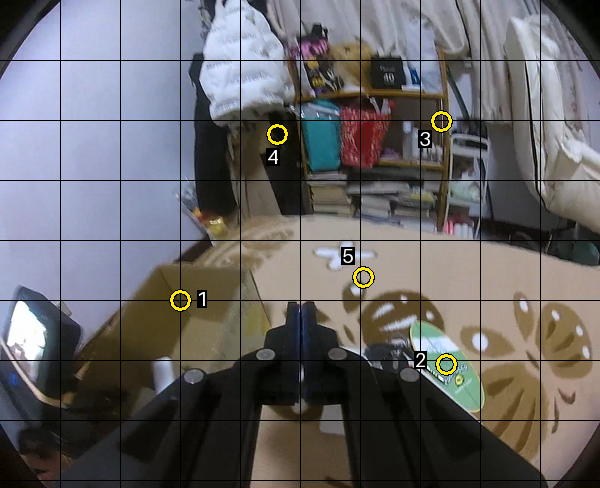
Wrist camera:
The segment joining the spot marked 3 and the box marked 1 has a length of 120.8 cm.
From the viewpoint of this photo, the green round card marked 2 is 20.2 cm away.
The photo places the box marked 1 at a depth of 30.0 cm.
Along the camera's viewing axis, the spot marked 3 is 82.4 cm out.
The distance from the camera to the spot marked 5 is 35.3 cm.
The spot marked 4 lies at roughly 109.5 cm from the camera.
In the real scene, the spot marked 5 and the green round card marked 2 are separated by 18.7 cm, point to point.
